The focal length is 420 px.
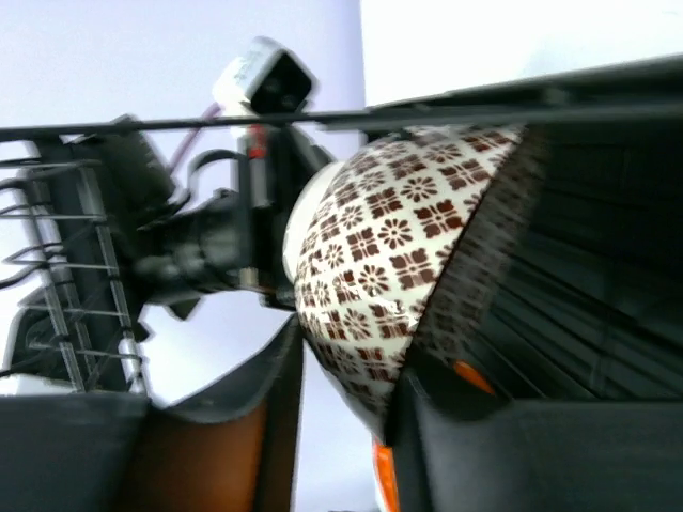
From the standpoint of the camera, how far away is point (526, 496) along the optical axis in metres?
0.032

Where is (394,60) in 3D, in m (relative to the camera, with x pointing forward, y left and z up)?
(0.439, -0.056, 0.204)

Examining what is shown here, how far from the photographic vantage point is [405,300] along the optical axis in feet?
0.303

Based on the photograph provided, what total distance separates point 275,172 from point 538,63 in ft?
0.517

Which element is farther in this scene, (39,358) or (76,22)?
(76,22)

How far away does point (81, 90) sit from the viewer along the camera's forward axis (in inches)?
22.32

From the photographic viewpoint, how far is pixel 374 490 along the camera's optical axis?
83.7 cm

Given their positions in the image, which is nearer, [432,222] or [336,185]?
[432,222]

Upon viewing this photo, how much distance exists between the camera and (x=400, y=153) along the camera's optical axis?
11.5 centimetres

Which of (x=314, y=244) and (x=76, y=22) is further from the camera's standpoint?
(x=76, y=22)

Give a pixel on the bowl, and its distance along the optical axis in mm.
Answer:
(394, 235), 98 mm

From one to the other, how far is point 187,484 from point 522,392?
240 millimetres

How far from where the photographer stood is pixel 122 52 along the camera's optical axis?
0.567m

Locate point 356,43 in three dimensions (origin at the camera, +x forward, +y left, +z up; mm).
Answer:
(624, -22, 315)

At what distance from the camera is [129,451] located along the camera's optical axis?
0.105ft

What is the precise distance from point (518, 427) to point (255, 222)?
7.78 inches

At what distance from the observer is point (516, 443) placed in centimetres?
3.4

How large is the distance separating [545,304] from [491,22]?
18.4 cm
